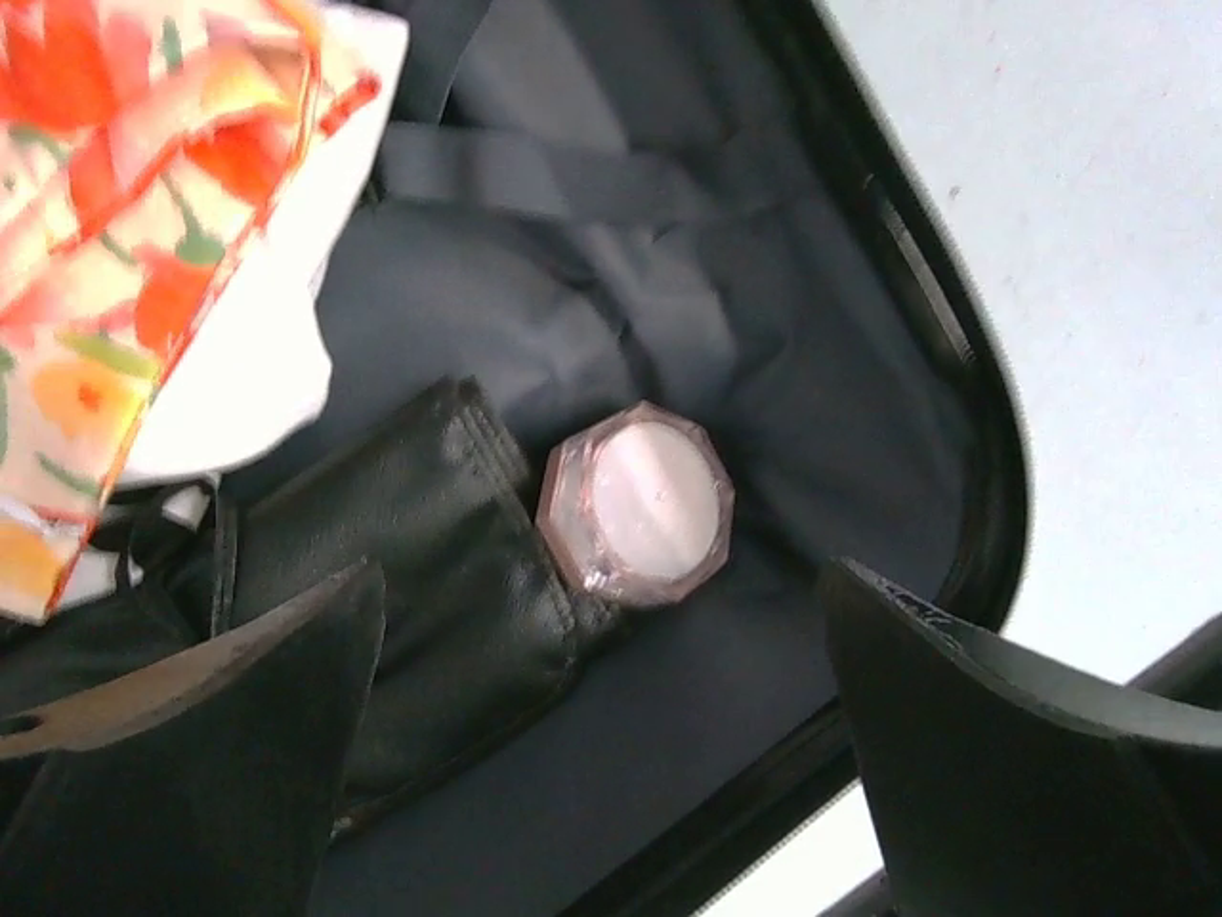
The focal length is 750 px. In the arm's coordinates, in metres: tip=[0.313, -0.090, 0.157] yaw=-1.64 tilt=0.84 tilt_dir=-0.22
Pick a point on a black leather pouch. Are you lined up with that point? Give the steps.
Black leather pouch: at (421, 612)
Going straight down, the gripper lands at: (562, 501)
Gap right in the image: about -0.048 m
Gap up in the image: about -0.037 m
Image right, in the arm's axes = (cos(yaw), sin(yaw)) = (cos(-1.64), sin(-1.64)) = (-0.069, -0.998)
Image up, in the arm's axes = (-sin(yaw), cos(yaw)) = (0.998, -0.069)
Move = gap right * image right + gap up * image up = -0.048 * (-0.069, -0.998) + (-0.037) * (0.998, -0.069) = (-0.034, 0.050) m
Target = tip + move = (0.313, -0.090) + (-0.034, 0.050) = (0.279, -0.040) m
Distance to move = sqrt((-0.034)^2 + 0.050^2) = 0.060 m
Lined up (within 0.02 m)? 0.060 >= 0.02, so no
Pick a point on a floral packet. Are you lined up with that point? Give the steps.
Floral packet: at (153, 228)
Going straight down, the gripper lands at: (562, 501)
Gap right in the image: about -0.098 m
Gap up in the image: about 0.071 m
Image right, in the arm's axes = (cos(yaw), sin(yaw)) = (cos(-1.64), sin(-1.64)) = (-0.069, -0.998)
Image up, in the arm's axes = (-sin(yaw), cos(yaw)) = (0.998, -0.069)
Move = gap right * image right + gap up * image up = -0.098 * (-0.069, -0.998) + 0.071 * (0.998, -0.069) = (0.078, 0.093) m
Target = tip + move = (0.313, -0.090) + (0.078, 0.093) = (0.391, 0.003) m
Distance to move = sqrt(0.078^2 + 0.093^2) = 0.121 m
Lined up (within 0.02 m)? 0.121 >= 0.02, so no
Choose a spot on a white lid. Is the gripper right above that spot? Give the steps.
White lid: at (636, 499)
Going straight down, the gripper lands at: (562, 501)
Gap right in the image: about 0.025 m
Gap up in the image: about 0.001 m
Image right, in the arm's axes = (cos(yaw), sin(yaw)) = (cos(-1.64), sin(-1.64)) = (-0.069, -0.998)
Image up, in the arm's axes = (-sin(yaw), cos(yaw)) = (0.998, -0.069)
Move = gap right * image right + gap up * image up = 0.025 * (-0.069, -0.998) + 0.001 * (0.998, -0.069) = (-0.001, -0.025) m
Target = tip + move = (0.313, -0.090) + (-0.001, -0.025) = (0.312, -0.115) m
Distance to move = sqrt((-0.001)^2 + (-0.025)^2) = 0.025 m
Lined up (within 0.02 m)? 0.025 >= 0.02, so no
